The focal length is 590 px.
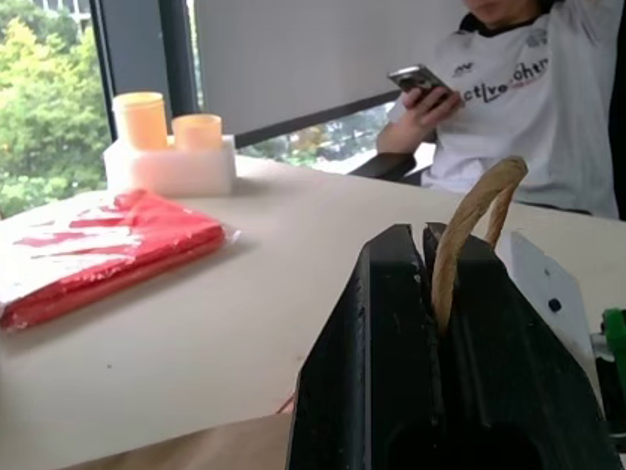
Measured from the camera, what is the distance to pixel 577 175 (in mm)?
968

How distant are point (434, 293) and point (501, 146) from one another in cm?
103.1

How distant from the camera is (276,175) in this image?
2.733 feet

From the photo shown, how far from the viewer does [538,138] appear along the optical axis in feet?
3.249

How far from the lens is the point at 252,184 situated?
79.3cm

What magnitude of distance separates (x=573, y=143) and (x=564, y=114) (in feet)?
0.174

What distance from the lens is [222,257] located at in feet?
1.944

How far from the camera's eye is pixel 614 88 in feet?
3.148

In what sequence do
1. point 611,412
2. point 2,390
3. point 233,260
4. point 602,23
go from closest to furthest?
point 611,412
point 2,390
point 233,260
point 602,23

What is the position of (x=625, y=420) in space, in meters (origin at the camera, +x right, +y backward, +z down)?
(0.138, -0.253, 0.082)

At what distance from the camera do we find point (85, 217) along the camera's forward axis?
622 millimetres

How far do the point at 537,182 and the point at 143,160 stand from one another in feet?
2.142

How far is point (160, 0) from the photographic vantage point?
40.72 inches

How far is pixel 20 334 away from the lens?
48.0 centimetres

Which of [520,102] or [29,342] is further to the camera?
[520,102]

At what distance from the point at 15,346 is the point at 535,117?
85.2 centimetres

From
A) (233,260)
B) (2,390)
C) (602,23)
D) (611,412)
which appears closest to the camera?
(611,412)

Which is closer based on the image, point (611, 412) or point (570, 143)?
point (611, 412)

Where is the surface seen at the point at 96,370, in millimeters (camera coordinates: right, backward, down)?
(-154, -435, 96)

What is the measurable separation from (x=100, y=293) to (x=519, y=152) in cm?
76.4

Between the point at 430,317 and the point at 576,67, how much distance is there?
1014mm

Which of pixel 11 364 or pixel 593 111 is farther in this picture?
pixel 593 111

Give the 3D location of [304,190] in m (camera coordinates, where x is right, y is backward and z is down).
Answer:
(-0.010, -0.776, -0.060)
